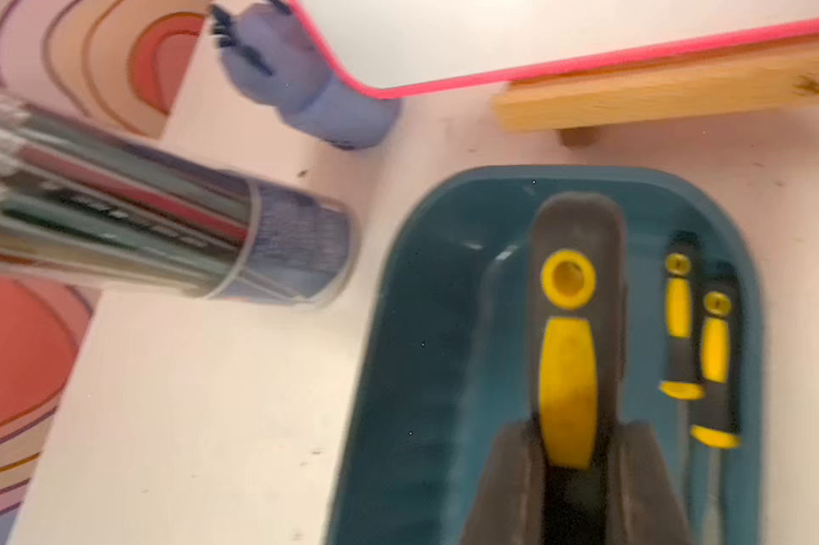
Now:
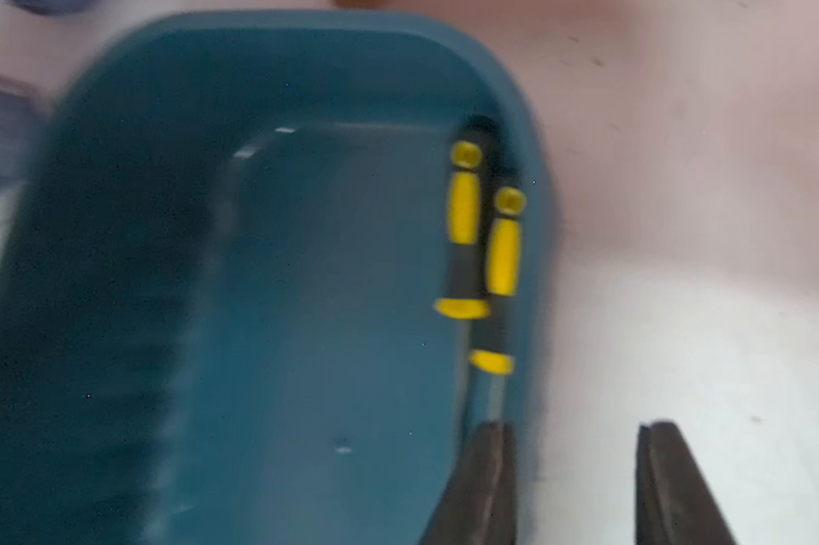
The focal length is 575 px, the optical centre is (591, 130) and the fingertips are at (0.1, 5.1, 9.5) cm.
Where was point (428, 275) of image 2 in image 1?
[651, 360]
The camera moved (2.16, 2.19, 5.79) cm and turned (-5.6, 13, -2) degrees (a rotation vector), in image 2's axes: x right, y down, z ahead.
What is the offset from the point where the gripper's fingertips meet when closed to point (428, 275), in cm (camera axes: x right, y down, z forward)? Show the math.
In image 1: (651, 360)
Lens distortion: small
Corrected for the turn = (651, 360) rotated by (5.6, -13, 2) degrees = (513, 297)
Disparity in x = 513 − 428 = 85 px
Pixels from centre = 513 − 591 = -78 px
Depth = (focal length × move right − pixels from centre × move ahead) ÷ disparity = (575 × 2.16 − (-78) × 5.79) ÷ 85 = (1242 − (-451.62)) ÷ 85 = 1693.62 ÷ 85 = 19.9 cm
Right of the camera ≈ -5.6 cm
Down from the camera ≈ 4.7 cm
From the fingertips = (right, down, depth) − fingertips = (-5.6, 4.7, 19.9) − (0.1, 5.1, 9.5) = (-5.7, -0.4, 10.4) cm
Between the fingers? no
